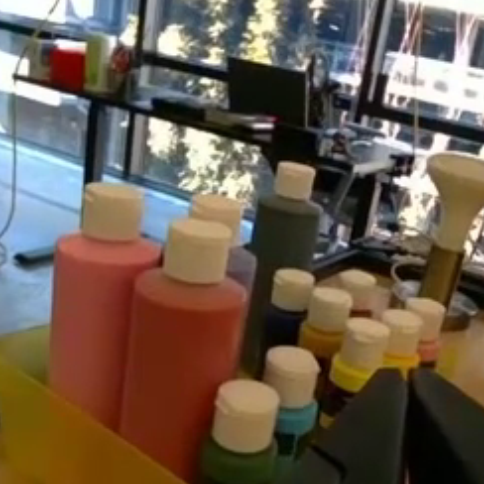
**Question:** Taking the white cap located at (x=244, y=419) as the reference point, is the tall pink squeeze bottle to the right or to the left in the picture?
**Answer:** Left.

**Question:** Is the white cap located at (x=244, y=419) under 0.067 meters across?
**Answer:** Yes.

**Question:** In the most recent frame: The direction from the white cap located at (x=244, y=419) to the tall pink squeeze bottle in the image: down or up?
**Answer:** Up.

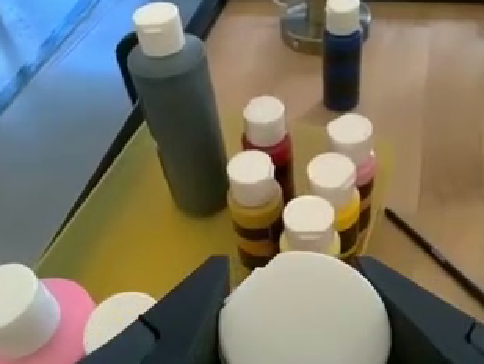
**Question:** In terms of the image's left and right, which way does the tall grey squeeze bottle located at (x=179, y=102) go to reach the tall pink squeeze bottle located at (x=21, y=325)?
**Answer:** Left.

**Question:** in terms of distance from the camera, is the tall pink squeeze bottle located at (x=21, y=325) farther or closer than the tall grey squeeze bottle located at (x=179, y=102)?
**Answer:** Closer.

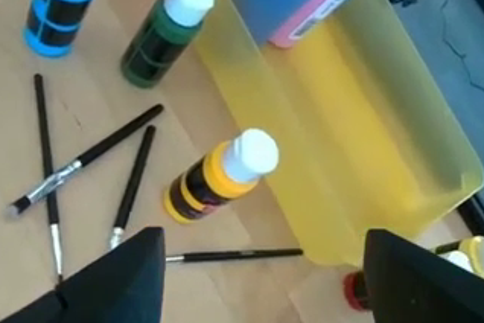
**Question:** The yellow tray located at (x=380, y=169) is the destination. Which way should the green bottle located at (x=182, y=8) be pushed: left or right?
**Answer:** Right.

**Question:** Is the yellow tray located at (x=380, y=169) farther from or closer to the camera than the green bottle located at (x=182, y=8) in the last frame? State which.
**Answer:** Farther.

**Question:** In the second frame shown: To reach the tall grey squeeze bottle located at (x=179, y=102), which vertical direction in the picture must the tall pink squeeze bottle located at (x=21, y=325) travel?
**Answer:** Up.

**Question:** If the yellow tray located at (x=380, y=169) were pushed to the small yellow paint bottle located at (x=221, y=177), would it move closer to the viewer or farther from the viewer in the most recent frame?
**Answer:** Closer.

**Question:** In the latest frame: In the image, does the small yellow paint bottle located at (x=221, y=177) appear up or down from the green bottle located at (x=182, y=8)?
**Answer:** Down.

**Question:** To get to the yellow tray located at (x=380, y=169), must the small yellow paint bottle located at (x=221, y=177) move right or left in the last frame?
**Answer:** Right.

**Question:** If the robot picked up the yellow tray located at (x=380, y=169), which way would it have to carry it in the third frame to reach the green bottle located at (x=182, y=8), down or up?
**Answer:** Up.

